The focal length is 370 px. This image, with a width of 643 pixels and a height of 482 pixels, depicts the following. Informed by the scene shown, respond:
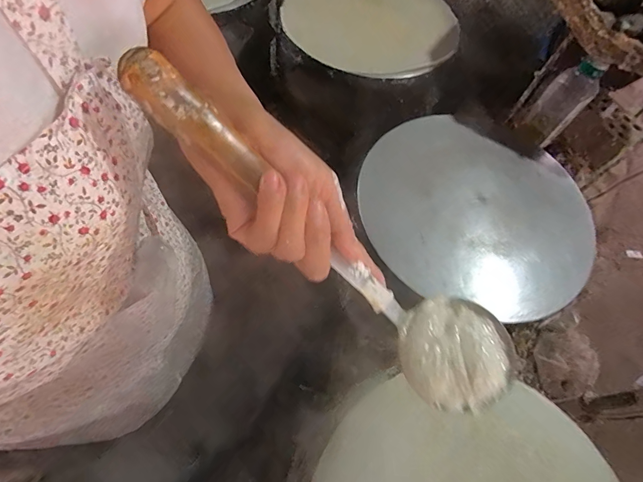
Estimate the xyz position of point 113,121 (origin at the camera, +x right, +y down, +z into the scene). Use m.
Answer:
(-0.125, -0.072, 0.220)

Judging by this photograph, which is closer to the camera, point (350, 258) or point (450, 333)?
point (350, 258)

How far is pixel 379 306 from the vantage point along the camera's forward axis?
0.296 m

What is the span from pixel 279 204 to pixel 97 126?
0.368 feet

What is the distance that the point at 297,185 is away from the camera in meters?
0.233

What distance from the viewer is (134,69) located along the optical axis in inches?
7.34

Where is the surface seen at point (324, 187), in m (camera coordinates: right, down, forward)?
(0.002, -0.037, 0.249)

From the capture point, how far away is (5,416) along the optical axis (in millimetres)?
369

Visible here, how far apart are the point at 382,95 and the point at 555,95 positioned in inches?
13.73

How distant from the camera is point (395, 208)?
1.874ft

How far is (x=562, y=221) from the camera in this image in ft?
1.894

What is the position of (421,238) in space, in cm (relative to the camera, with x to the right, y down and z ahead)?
(15.0, -0.4, 54.7)

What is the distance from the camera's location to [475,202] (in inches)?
22.86

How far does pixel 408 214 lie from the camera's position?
0.569m

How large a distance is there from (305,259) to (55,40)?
0.178 m

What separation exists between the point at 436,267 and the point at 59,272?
0.450 metres

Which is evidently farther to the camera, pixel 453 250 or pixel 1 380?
pixel 453 250

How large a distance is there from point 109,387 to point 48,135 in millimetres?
368

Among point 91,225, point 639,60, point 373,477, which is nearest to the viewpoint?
point 91,225

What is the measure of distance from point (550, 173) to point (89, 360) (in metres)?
0.728

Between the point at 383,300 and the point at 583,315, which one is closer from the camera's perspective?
the point at 383,300

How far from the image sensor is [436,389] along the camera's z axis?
29.6cm

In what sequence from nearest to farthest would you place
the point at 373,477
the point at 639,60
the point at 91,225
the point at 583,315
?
1. the point at 91,225
2. the point at 373,477
3. the point at 639,60
4. the point at 583,315
